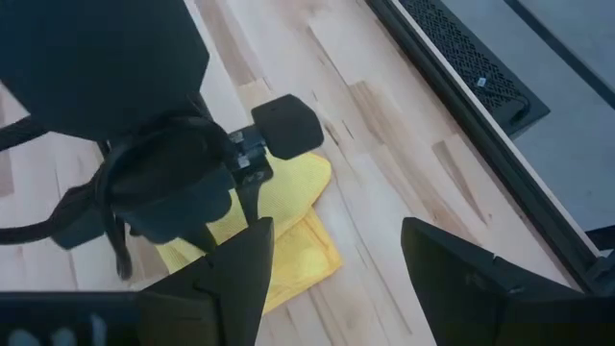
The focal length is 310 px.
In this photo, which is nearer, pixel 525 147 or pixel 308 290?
pixel 308 290

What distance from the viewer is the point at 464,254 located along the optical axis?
7.4 cm

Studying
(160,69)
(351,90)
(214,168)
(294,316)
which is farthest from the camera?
(351,90)

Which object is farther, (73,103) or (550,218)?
(550,218)

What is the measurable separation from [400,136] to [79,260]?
36.6cm

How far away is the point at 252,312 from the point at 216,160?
89mm

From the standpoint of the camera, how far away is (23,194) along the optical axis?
0.33 meters

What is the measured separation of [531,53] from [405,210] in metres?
1.64

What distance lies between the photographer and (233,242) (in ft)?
0.27

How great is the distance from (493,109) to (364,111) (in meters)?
0.48

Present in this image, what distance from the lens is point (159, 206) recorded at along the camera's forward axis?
154 millimetres

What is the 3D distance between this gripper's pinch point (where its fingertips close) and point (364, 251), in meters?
0.22

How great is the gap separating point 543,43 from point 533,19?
0.16 meters

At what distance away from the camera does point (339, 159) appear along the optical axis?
35.7 centimetres

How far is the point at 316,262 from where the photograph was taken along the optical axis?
30.9 cm

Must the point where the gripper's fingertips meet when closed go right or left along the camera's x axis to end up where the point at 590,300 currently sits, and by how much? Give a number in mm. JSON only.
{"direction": "right", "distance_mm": 28}

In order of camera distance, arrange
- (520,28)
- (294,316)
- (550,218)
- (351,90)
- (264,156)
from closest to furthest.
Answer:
(264,156), (294,316), (550,218), (351,90), (520,28)

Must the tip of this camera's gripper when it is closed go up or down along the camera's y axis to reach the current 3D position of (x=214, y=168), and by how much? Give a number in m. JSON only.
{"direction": "up", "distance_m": 0.022}

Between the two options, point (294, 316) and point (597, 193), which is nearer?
point (294, 316)

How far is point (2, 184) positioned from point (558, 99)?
1835 millimetres

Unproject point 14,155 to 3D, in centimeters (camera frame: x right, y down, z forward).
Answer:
(-33.1, -2.3, 34.8)

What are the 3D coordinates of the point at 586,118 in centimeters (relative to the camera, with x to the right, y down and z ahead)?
(121.8, -24.9, 135.5)

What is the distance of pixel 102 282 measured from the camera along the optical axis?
0.987 feet

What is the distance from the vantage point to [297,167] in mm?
351

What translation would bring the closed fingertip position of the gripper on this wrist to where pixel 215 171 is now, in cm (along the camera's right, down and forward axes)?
(-5.6, -2.0, 4.3)

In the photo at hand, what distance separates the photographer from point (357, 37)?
1.399 feet

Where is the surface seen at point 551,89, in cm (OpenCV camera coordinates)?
(110.6, -39.0, 141.0)
